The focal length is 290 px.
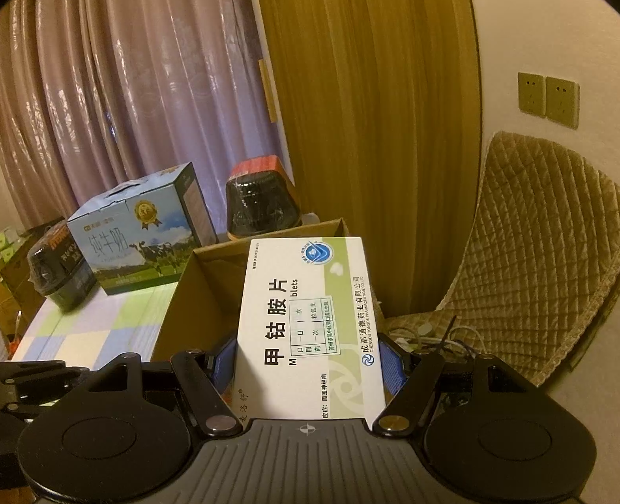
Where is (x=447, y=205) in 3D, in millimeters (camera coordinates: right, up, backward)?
(362, 126, -718)

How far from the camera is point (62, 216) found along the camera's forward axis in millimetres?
1225

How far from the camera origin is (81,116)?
39.89 inches

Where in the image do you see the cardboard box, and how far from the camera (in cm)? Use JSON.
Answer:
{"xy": [197, 294], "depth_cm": 35.6}

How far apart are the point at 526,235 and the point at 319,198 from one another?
0.455m

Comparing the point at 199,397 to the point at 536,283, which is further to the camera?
the point at 536,283

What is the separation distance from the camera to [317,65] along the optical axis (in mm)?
501

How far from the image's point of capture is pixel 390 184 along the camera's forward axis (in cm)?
66.5

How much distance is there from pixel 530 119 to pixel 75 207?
188.8 cm

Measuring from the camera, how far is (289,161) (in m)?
0.621

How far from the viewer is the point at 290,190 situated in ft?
1.557

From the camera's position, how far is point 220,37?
38.85 inches

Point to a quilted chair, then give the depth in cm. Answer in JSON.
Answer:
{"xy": [537, 251], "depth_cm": 44.3}

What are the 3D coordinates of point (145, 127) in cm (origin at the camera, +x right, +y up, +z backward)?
(-76.0, 59.5, -115.0)

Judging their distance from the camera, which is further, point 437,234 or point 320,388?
point 437,234

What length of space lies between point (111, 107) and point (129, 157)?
0.274 metres

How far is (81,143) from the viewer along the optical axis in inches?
42.53

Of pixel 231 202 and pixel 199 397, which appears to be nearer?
pixel 199 397

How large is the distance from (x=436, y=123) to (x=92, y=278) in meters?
0.879
